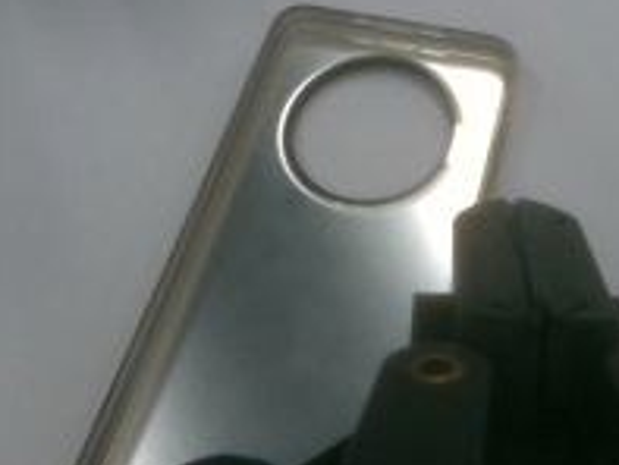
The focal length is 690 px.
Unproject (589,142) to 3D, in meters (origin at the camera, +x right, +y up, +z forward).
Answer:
(0.086, 0.028, 0.200)

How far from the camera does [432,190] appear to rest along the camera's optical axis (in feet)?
0.665

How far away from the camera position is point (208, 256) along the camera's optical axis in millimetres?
208

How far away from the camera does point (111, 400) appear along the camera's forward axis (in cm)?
19.5

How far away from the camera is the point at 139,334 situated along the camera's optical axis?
202 millimetres

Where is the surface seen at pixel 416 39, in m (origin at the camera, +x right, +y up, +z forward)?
(0.036, 0.066, 0.229)

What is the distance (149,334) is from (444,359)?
0.145 m

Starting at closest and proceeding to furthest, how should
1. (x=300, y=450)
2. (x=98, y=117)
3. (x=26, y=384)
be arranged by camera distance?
(x=300, y=450) < (x=26, y=384) < (x=98, y=117)

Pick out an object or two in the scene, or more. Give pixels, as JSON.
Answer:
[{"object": "clear phone case", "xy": [303, 303]}]

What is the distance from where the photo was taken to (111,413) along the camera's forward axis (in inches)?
7.63

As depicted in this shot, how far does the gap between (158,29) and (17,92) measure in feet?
0.163

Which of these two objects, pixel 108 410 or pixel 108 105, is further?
pixel 108 105

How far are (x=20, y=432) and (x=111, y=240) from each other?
0.056 m

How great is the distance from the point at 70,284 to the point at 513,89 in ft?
0.477

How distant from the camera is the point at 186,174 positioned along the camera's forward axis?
221 millimetres

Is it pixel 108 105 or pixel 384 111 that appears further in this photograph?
pixel 108 105

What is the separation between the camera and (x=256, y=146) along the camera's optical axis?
22.1 centimetres

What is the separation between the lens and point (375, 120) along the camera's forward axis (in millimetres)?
217
